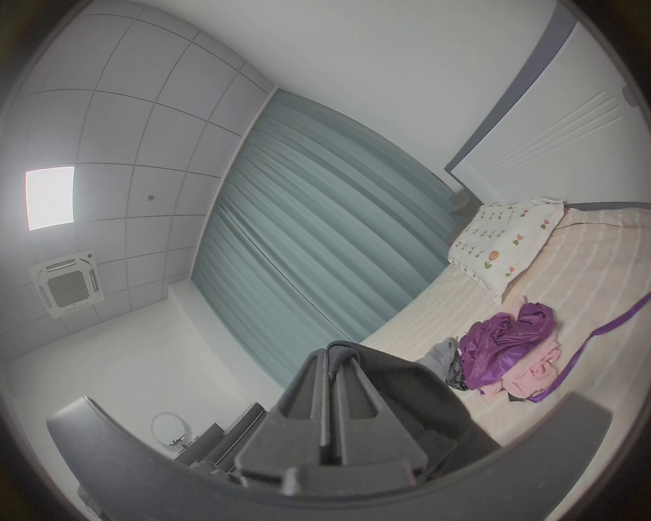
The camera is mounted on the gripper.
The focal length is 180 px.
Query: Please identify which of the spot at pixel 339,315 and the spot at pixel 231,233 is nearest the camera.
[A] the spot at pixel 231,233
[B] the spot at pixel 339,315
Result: [B]
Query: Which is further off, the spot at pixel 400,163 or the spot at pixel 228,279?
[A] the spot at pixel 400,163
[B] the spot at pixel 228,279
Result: [B]
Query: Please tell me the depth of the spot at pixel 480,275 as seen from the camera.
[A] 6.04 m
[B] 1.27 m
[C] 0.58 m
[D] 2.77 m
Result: [C]
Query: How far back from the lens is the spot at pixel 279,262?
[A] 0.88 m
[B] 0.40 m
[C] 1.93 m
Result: [C]
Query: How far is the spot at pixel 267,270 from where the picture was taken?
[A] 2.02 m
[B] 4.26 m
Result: [A]
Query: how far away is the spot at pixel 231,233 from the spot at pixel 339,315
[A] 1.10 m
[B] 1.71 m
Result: [B]
